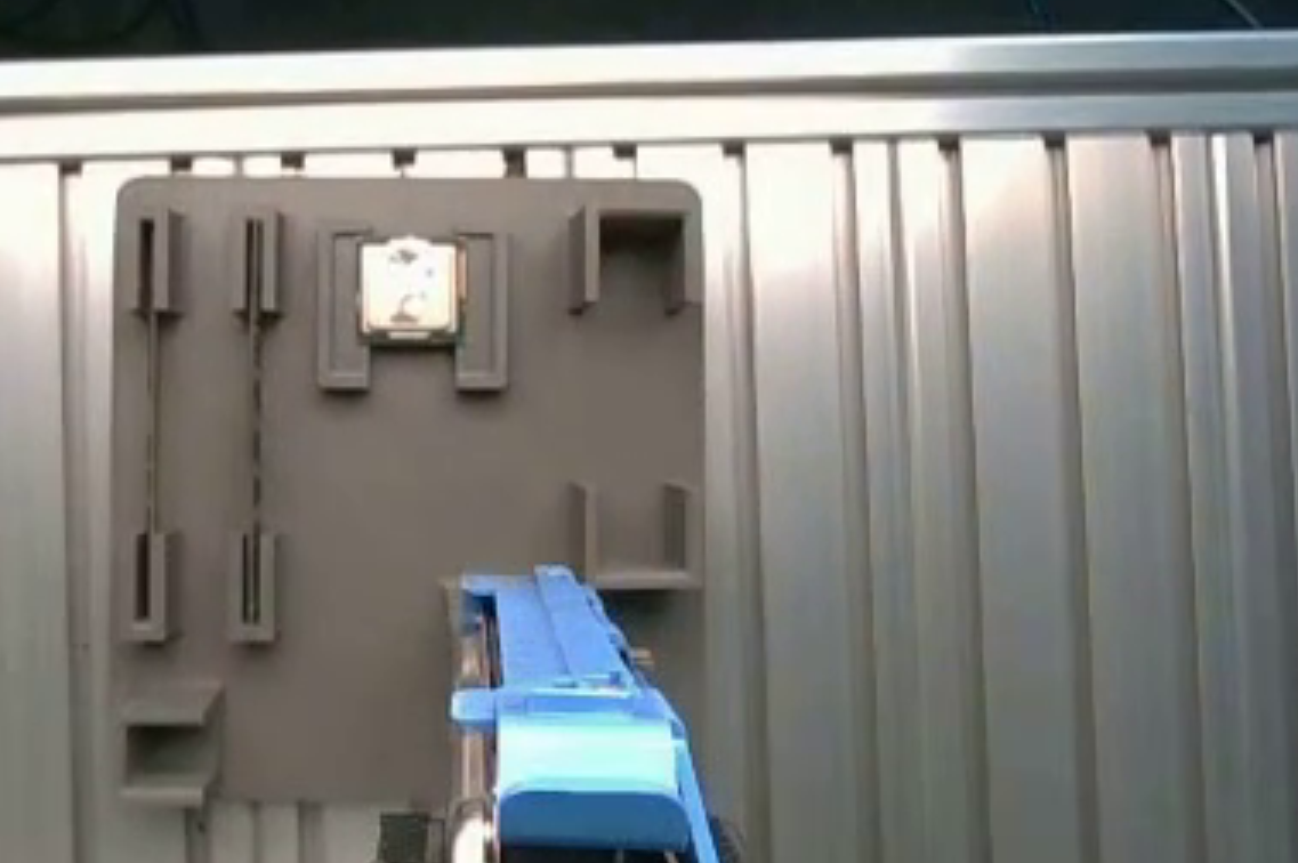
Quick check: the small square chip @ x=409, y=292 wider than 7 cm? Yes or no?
No
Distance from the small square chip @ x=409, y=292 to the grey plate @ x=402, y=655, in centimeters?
12.5 cm
